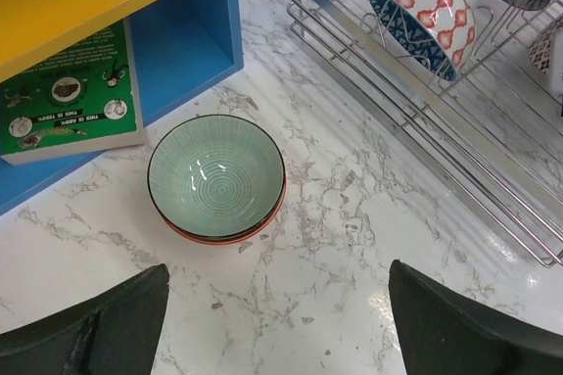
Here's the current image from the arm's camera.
To be in the horizontal centre of the wrist-camera image, the rack at pixel column 525, row 150 would need to be nudged to the left.
With the rack at pixel column 525, row 150 as the reference, the pale green bowl at pixel column 215, row 171 lies to the left in the picture.
